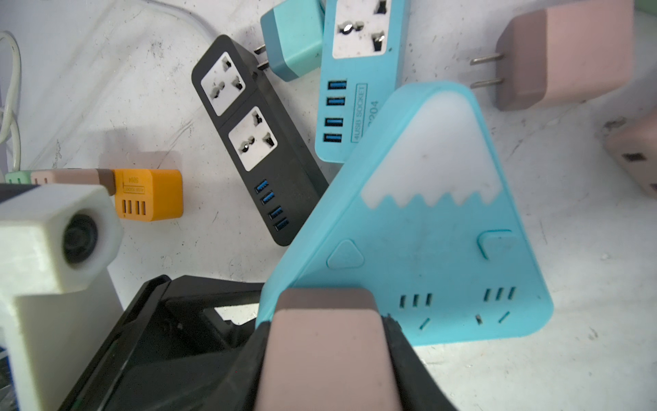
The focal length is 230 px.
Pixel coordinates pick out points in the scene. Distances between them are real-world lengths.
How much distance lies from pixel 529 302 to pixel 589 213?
7.1 cm

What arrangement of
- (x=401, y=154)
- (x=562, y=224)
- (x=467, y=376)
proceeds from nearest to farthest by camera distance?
(x=401, y=154) → (x=562, y=224) → (x=467, y=376)

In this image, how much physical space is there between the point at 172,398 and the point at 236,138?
147 mm

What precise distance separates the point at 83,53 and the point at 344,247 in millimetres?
427

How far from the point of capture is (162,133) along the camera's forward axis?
10.02 inches

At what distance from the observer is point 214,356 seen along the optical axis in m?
0.10

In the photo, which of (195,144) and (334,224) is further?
(195,144)

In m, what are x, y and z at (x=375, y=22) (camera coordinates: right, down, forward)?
(0.030, -0.098, 0.137)

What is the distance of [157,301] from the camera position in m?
0.13

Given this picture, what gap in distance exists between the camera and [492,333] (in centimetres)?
11.1

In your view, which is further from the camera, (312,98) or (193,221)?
(193,221)

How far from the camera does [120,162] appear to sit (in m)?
0.29

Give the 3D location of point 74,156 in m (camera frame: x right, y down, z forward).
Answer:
(-0.351, -0.055, 0.324)

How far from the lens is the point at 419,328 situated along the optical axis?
0.352ft

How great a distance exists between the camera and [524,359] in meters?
0.15

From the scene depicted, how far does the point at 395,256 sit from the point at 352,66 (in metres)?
0.11

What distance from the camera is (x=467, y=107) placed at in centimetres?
8.5

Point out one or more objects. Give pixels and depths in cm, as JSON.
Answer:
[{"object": "socket", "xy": [426, 228], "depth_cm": 9.5}, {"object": "black power strip", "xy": [256, 142], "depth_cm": 17.4}, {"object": "pink plug", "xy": [327, 348], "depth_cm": 7.2}, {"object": "orange strip", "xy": [149, 194], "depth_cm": 22.3}]
